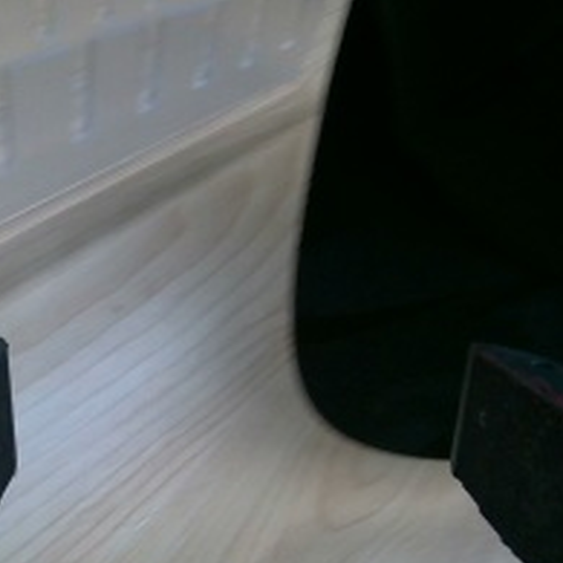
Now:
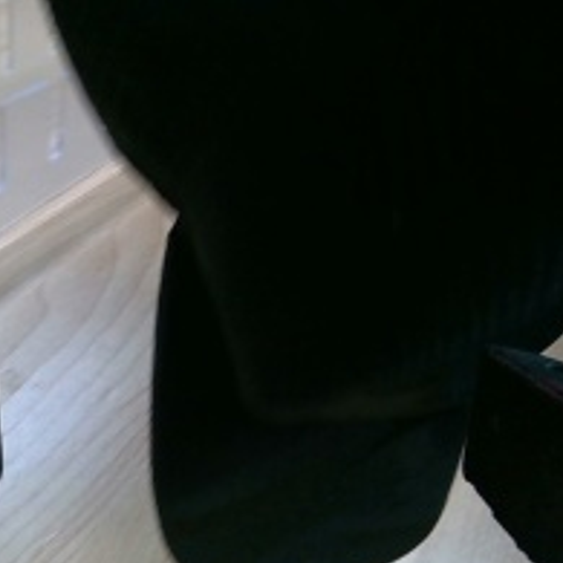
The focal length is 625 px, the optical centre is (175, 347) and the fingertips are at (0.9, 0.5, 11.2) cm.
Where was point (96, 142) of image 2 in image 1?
[239, 78]
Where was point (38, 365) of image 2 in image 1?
[174, 276]
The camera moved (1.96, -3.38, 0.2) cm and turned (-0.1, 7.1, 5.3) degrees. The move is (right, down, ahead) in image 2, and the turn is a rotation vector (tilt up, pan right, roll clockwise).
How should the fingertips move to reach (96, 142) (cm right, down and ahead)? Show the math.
In image 1: (239, 78)
Lens distortion: small
With the camera's turn undone = (239, 78) rotated by (0.1, -7.1, -5.3) degrees = (136, 76)
Parallax in y = 76 - 142 = -66 px
Pixels from centre = 76 - 347 = -271 px
Depth = (focal length * move down - pixels from centre * move ahead) / parallax = (625 * (-3.38) - (-271) * 0.2) / (-66) = (-2112.5 - (-54.2)) / (-66) = -2058.3 / (-66) = 31.2 cm
Right of the camera = (x - centre x) * depth / focal length = (96 - 175) * 31.2 / 625 = -3.9 cm
Down from the camera = (y - centre y) * depth / focal length = (142 - 347) * 31.2 / 625 = -10.2 cm
Offset = (right, down, depth) - fingertips = (-3.9, -10.2, 31.2) - (0.9, 0.5, 11.2) = (-4.8, -10.7, 20.0) cm
If I closed now, would that point be between the fingertips? no
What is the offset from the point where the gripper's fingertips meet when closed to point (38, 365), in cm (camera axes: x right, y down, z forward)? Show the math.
In image 1: (174, 276)
Lens distortion: small
With the camera's turn undone = (174, 276) rotated by (0.1, -7.1, -5.3) degrees = (90, 278)
Parallax in y = 278 - 365 = -87 px
Pixels from centre = 278 - 347 = -69 px
Depth = (focal length * move down - pixels from centre * move ahead) / parallax = (625 * (-3.38) - (-69) * 0.2) / (-87) = (-2112.5 - (-13.8)) / (-87) = -2098.7 / (-87) = 24.1 cm
Right of the camera = (x - centre x) * depth / focal length = (38 - 175) * 24.1 / 625 = -5.3 cm
Down from the camera = (y - centre y) * depth / focal length = (365 - 347) * 24.1 / 625 = 0.7 cm
Offset = (right, down, depth) - fingertips = (-5.3, 0.7, 24.1) - (0.9, 0.5, 11.2) = (-6.2, 0.2, 12.9) cm
If I closed now, would that point be between the fingertips? no
